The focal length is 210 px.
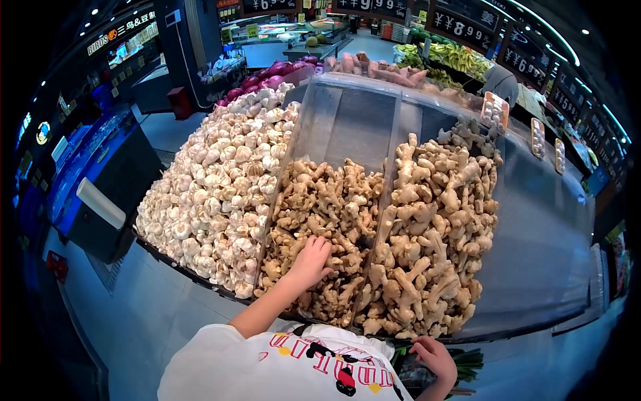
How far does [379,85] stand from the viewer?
2.166ft

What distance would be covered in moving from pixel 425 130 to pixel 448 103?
0.201 metres

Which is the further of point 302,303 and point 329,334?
point 302,303

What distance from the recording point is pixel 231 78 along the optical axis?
2.603m

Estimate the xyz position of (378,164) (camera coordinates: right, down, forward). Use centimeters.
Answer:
(15.8, -11.8, 62.5)

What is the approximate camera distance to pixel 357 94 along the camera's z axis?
25.12 inches

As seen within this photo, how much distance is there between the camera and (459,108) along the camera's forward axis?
0.623 metres

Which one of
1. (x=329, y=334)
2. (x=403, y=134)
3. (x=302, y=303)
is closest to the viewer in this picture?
(x=329, y=334)

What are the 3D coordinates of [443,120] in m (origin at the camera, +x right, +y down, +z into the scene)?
(0.405, -0.286, 0.599)

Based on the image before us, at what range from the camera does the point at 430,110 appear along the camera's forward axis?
1.985ft

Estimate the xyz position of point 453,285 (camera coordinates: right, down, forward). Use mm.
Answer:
(337, 224, 444)

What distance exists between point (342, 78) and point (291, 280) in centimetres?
70.0

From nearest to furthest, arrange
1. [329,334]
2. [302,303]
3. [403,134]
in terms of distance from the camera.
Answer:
1. [329,334]
2. [302,303]
3. [403,134]

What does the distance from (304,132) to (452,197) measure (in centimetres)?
49.1

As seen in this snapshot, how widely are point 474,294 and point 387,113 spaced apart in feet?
2.133

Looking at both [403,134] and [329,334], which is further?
[403,134]

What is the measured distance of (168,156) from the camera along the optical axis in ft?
7.046

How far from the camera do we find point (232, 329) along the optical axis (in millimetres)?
332

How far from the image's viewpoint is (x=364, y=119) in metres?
0.638

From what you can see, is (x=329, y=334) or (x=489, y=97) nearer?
(x=329, y=334)

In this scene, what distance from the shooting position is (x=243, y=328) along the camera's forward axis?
367 mm

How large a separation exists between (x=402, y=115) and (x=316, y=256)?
0.520 m

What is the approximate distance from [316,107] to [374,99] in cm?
20.2
